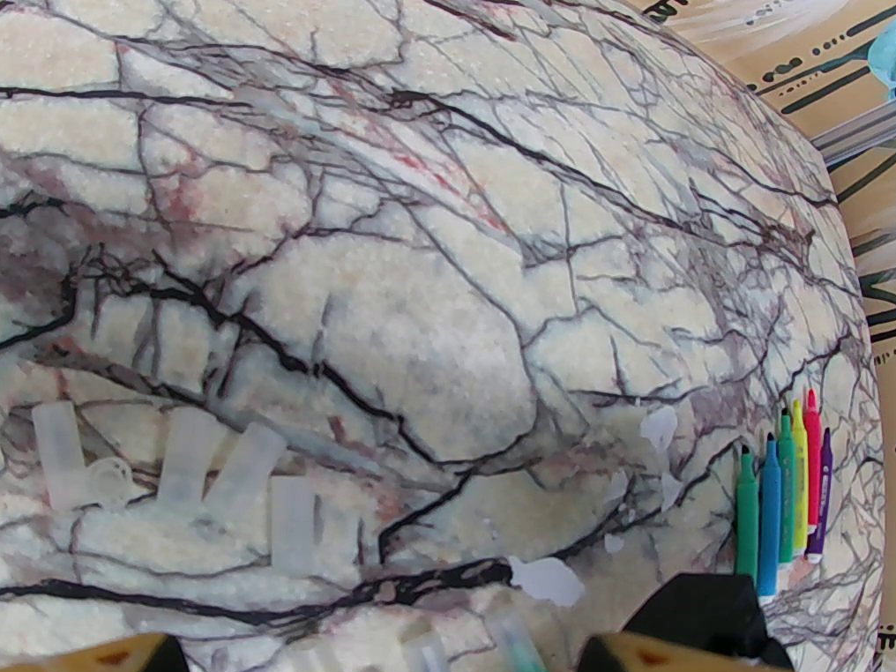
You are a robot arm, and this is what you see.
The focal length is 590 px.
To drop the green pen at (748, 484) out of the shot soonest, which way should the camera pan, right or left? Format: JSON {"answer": "left"}
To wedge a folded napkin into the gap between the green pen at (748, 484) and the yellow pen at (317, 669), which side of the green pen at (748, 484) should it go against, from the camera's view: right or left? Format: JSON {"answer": "left"}
